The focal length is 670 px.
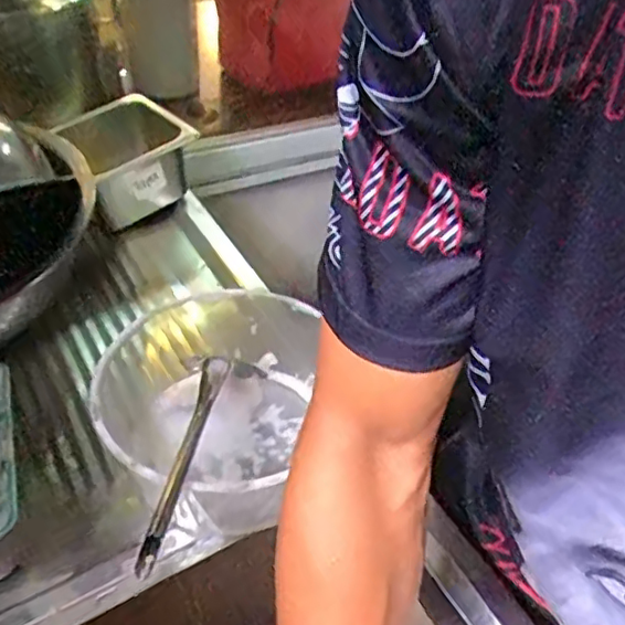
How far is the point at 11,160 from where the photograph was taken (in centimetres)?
75.1

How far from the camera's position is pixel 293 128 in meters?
1.16

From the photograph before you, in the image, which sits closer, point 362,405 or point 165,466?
point 362,405

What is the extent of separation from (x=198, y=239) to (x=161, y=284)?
0.10 meters

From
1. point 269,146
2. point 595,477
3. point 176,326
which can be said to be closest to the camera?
point 595,477

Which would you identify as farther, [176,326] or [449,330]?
[176,326]

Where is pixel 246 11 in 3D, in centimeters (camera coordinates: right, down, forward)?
(-12.3, -56.4, 125.2)

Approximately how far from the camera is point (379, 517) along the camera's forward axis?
0.36 metres

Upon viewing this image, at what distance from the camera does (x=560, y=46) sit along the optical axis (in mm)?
222

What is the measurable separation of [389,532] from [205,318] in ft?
1.94

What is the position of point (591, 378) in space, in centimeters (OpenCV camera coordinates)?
(12.7, 3.0, 30.4)

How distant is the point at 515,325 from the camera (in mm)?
302

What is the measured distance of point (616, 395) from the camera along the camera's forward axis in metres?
0.30

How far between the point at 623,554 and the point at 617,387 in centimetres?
11.6

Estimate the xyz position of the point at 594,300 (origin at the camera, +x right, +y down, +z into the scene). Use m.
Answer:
(0.118, -0.005, 0.280)

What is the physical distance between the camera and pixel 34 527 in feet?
1.84

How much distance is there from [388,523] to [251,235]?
0.88m

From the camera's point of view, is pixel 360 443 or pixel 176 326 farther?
pixel 176 326

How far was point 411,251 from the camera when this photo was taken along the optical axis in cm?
28.7

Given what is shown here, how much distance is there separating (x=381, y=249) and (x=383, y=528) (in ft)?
0.53

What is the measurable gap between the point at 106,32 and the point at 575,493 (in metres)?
0.98

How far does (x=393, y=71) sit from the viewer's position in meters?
0.25

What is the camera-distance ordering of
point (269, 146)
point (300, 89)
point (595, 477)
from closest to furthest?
point (595, 477)
point (269, 146)
point (300, 89)
